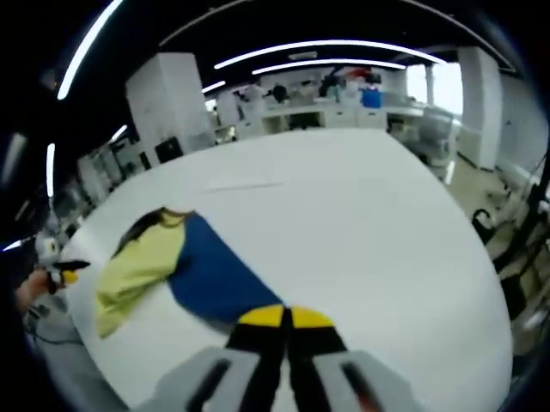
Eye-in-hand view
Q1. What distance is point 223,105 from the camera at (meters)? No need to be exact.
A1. The camera is 2.01 m from point 223,105.

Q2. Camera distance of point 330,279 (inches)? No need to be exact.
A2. About 9 in from the camera.

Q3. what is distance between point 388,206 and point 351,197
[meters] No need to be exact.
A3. Straight line: 0.08 m.

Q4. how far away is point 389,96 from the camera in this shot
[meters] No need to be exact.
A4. I'd say 3.08 m.

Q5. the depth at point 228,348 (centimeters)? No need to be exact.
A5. About 6 cm.

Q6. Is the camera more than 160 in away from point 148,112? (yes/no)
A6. No.

